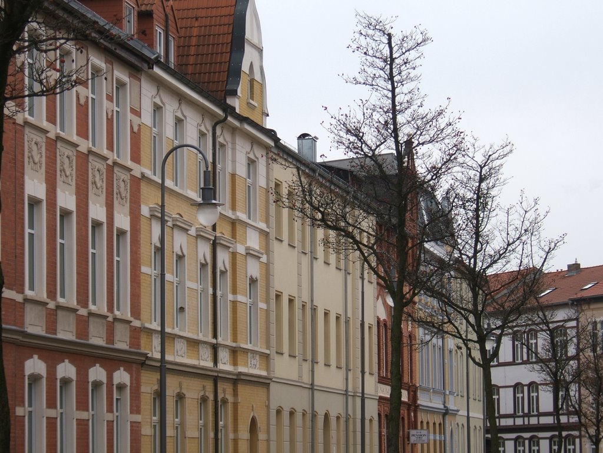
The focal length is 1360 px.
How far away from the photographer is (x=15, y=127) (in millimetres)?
27297

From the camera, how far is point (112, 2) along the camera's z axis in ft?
116

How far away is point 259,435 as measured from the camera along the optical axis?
42688 millimetres

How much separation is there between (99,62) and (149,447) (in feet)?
31.8

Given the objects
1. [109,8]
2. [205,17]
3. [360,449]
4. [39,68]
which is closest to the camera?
[39,68]

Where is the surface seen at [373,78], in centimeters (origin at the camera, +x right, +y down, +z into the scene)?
(186, -385, 3522)

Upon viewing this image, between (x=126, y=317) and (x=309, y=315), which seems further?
(x=309, y=315)

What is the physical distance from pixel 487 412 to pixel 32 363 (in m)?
19.4

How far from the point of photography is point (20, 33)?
16.9 m

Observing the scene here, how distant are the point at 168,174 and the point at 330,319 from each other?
17421 mm

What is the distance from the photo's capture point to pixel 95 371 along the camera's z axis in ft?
101

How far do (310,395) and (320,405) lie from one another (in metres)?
1.62

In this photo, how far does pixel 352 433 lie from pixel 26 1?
132 feet

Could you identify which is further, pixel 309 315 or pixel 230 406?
pixel 309 315

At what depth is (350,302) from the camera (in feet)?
185

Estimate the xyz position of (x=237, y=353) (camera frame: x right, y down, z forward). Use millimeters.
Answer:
(-1941, 3837, 41188)

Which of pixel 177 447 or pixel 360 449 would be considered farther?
pixel 360 449

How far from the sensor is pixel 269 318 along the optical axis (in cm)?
4450

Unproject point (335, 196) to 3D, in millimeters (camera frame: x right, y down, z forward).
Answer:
(965, -833, 37969)

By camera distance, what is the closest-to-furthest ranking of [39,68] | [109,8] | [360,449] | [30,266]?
[39,68], [30,266], [109,8], [360,449]

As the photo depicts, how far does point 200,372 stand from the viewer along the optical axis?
37781 millimetres

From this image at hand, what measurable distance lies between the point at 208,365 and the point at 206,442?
7.13 ft

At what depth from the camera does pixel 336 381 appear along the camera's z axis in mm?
53250
